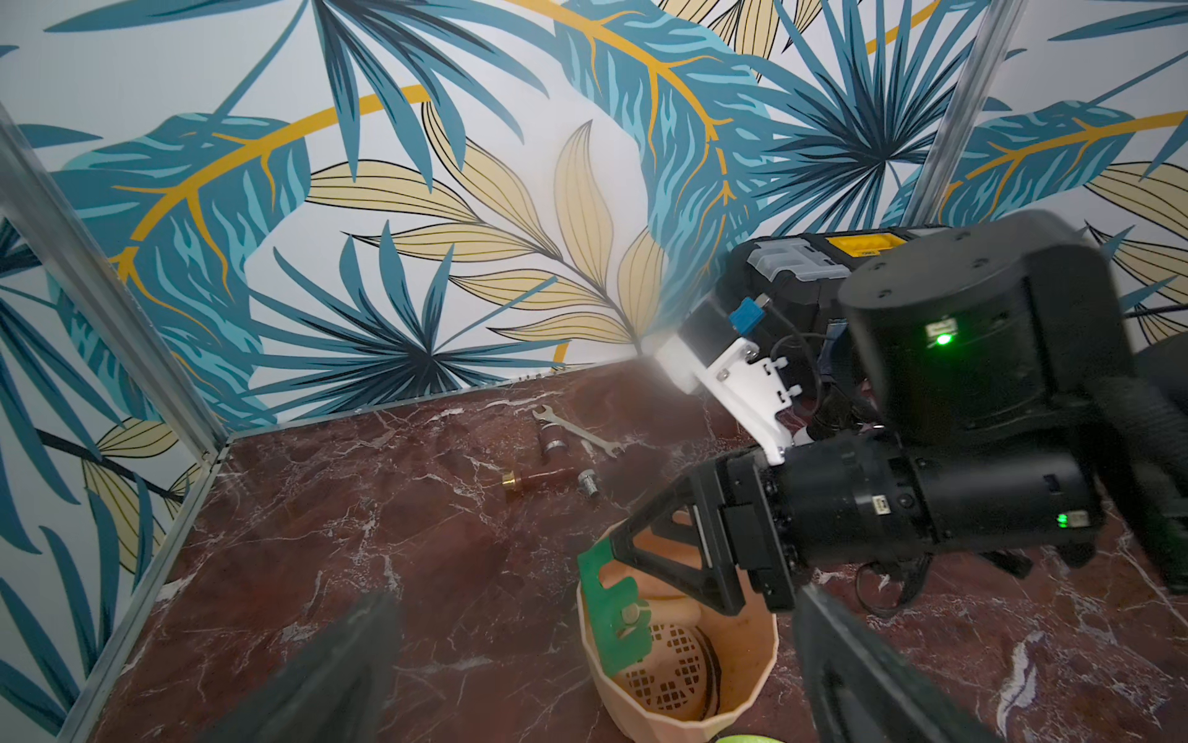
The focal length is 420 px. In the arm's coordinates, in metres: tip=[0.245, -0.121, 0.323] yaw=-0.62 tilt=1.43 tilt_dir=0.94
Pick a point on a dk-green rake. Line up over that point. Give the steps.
Dk-green rake: at (607, 602)
Going straight down, the gripper lands: below the image
Offset right in the image ~ 0.019 m
Offset up in the image ~ 0.101 m
Image right, in the arm's axes = (cos(yaw), sin(yaw)) = (cos(-0.62), sin(-0.62)) = (0.814, -0.581)
Image up, in the arm's axes = (-sin(yaw), cos(yaw)) = (0.581, 0.814)
Move = offset right * image right + offset up * image up = 0.019 * (0.814, -0.581) + 0.101 * (0.581, 0.814) = (0.074, 0.071) m
Goal = tip + move = (0.245, -0.121) + (0.074, 0.071) = (0.319, -0.050) m
Length of the move = sqrt(0.074**2 + 0.071**2) = 0.103 m
Lined up already (within 0.02 m)? 0.103 >= 0.02, so no
